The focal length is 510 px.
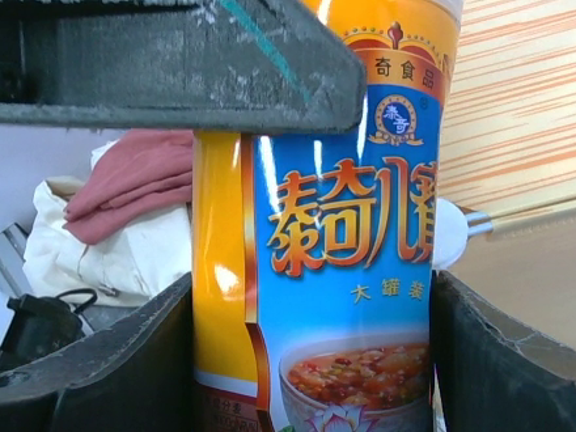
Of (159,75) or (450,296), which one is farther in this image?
(450,296)

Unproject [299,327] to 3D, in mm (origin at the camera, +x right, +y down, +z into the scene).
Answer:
(2, 22, 100)

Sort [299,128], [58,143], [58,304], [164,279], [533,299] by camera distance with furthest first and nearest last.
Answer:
[58,143] > [164,279] > [58,304] > [533,299] > [299,128]

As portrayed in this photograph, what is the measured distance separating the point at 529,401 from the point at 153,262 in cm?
51.4

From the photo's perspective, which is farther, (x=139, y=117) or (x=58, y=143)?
(x=58, y=143)

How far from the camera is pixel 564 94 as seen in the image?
254 mm

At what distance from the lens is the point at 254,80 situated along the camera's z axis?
0.093m

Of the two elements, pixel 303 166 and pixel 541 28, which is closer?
pixel 303 166

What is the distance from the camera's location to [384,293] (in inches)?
3.96

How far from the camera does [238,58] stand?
0.093 m

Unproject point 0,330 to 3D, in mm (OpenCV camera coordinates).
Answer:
(-237, 95, 436)

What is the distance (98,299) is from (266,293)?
566mm

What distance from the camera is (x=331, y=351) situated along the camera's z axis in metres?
0.099

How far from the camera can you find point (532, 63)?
27.4 centimetres

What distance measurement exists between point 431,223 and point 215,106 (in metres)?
0.051

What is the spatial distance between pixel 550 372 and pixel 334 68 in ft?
0.197

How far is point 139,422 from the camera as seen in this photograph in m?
0.092

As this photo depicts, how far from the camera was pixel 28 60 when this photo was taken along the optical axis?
107mm

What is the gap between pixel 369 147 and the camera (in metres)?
0.098

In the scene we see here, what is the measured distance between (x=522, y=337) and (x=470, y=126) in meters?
0.186

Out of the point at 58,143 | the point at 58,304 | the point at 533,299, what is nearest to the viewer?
the point at 533,299

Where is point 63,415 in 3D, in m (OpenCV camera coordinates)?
(-0.029, 0.026, 0.067)

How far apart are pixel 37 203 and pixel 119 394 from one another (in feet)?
2.312
